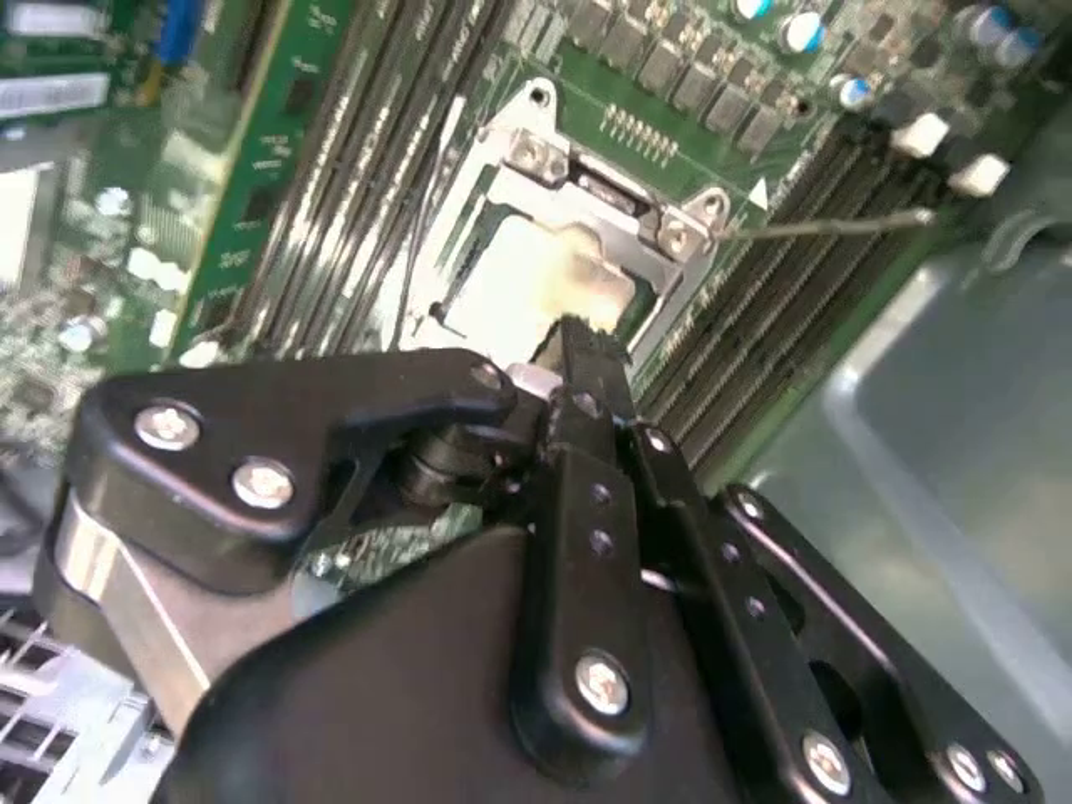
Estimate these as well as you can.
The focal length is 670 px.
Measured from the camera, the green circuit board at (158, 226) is 19.1 cm away.
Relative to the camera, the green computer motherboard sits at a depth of 18.3 cm.
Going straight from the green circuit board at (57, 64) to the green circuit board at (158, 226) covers 6.5 cm.
